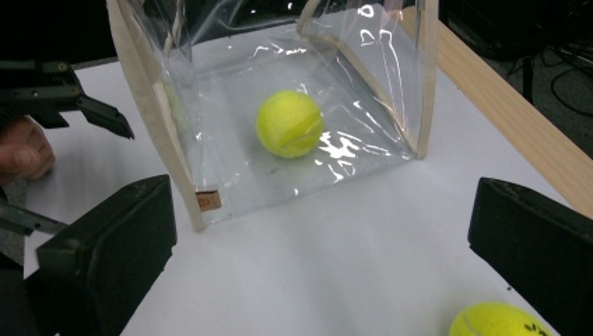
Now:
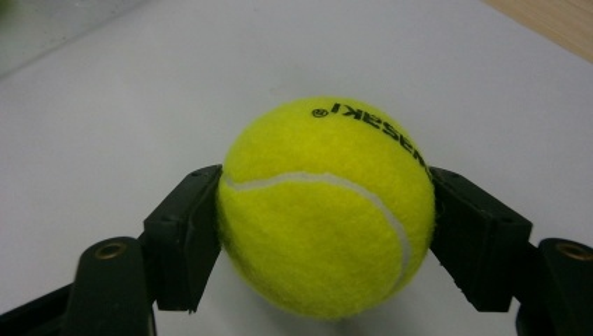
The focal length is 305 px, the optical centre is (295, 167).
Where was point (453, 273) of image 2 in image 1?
on the gripper
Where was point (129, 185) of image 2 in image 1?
[370, 290]
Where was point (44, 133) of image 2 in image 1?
[324, 239]
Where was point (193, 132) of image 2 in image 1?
[409, 269]
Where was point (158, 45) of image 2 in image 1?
[390, 202]
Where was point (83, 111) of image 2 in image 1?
[346, 232]
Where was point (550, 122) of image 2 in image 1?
out of view
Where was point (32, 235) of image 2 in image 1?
[318, 302]
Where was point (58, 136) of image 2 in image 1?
[332, 244]
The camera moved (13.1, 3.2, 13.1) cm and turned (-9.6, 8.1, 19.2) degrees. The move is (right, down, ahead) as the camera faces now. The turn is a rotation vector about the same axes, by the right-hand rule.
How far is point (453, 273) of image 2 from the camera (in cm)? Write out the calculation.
Match in image 1: it moves with the camera, so can't triangulate
Depth ≈ 8.1 cm
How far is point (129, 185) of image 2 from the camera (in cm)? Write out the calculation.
Match in image 1: (370, 290)
Lens distortion: small
With the camera's turn undone = (370, 290) rotated by (9.6, -8.1, -19.2) degrees = (349, 210)
Parallax in x = 349 - 129 = 220 px
Pixels from centre = 349 - 295 = 54 px
Depth = (focal length * move right - pixels from centre * move ahead) / parallax = (305 * 13.1 - 54 * 13.1) / 220 = (3995.5 - 707.4) / 220 = 3288.1 / 220 = 14.9 cm
